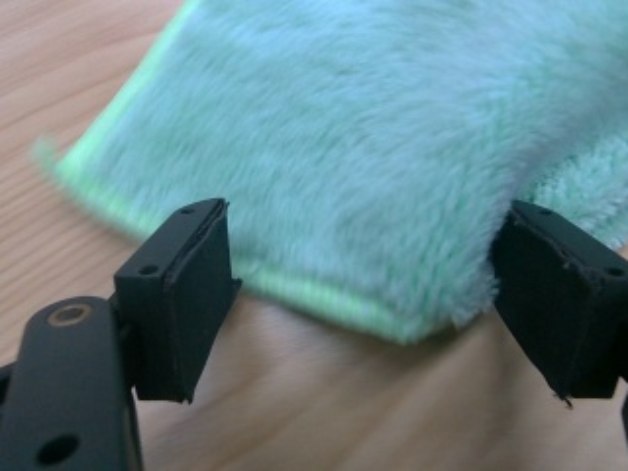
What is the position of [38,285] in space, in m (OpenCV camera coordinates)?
(-0.070, 0.013, 0.111)

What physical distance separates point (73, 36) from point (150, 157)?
0.064 metres

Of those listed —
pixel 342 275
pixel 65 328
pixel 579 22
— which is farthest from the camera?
pixel 579 22

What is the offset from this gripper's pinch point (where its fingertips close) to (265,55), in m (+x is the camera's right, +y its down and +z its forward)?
(-0.028, -0.049, 0.001)

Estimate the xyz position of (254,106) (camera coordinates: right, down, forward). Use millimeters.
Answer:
(-15, -32, 108)

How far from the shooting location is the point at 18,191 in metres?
0.120

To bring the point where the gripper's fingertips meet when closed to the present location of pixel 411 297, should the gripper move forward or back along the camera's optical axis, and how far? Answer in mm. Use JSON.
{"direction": "back", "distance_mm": 20}

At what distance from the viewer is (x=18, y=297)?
0.361 ft

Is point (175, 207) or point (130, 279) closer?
point (130, 279)

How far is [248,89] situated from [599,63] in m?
0.098

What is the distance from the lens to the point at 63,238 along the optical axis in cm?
11.5

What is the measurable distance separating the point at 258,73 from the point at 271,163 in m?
0.026

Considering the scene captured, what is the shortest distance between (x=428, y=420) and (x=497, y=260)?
0.040m

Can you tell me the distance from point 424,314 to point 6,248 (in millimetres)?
108

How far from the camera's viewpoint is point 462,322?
97 mm

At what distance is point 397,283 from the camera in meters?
0.092

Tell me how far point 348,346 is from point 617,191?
0.250 ft

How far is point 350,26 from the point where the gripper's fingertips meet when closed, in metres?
0.058

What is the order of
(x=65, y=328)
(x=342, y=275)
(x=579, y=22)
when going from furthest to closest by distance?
(x=579, y=22)
(x=342, y=275)
(x=65, y=328)

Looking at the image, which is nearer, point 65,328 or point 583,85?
point 65,328

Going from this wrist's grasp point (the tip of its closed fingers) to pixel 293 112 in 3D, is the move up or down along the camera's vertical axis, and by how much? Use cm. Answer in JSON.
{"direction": "up", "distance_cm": 3.3}

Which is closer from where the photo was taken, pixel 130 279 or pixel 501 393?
pixel 130 279

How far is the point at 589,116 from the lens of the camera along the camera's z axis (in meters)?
0.103

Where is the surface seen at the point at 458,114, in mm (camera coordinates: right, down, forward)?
(35, -29, 101)

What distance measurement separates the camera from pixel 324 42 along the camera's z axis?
11.2cm

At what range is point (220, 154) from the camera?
10.5 centimetres

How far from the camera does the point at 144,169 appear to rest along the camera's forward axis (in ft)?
0.349
